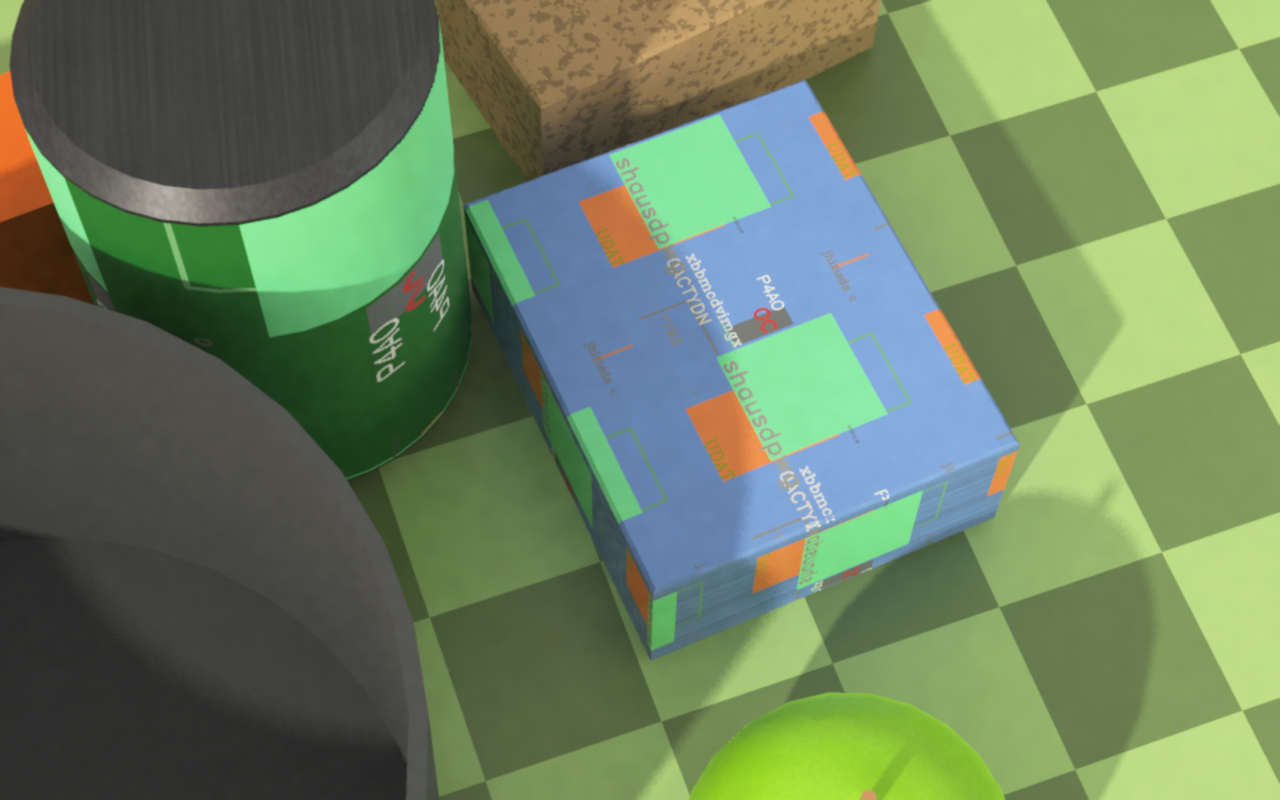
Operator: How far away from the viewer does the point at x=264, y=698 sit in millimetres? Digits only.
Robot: 447
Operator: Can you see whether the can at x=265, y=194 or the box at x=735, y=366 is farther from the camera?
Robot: box
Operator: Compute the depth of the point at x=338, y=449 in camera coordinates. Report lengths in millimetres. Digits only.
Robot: 456
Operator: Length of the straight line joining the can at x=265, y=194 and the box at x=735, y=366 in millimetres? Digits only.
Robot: 110
